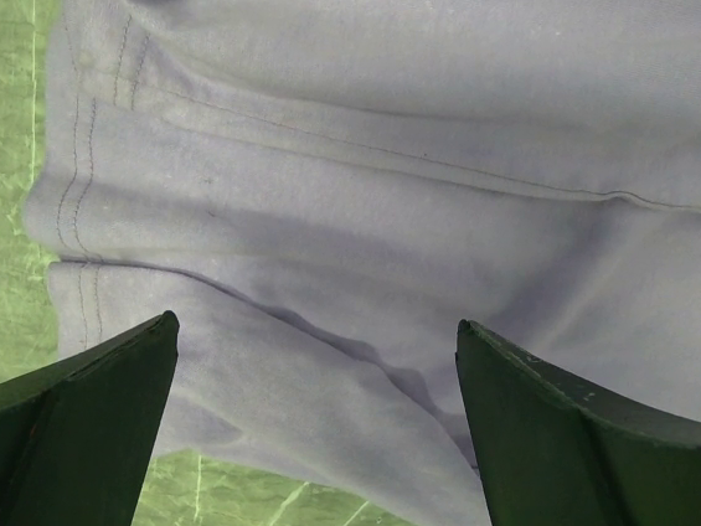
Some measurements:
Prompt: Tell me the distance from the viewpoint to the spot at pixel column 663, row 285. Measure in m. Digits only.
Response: 0.188

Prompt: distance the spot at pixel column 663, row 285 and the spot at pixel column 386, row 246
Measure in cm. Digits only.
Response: 10.7

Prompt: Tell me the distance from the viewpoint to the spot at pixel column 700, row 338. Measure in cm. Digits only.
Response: 19.3

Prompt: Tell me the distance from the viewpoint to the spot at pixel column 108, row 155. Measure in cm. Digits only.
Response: 18.7

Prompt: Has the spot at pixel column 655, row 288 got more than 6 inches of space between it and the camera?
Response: Yes.

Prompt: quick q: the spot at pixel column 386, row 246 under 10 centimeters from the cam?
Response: No.

